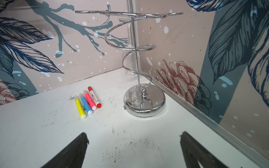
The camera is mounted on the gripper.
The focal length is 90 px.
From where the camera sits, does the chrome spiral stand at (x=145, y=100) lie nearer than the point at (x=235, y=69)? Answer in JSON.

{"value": false}

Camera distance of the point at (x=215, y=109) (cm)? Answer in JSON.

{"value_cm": 28.1}

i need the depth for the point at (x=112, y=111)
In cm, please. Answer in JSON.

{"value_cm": 31.7}

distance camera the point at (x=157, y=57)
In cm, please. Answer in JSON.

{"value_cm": 44.5}

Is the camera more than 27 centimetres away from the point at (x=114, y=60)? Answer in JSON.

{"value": true}

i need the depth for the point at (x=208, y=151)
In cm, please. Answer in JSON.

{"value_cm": 6.9}

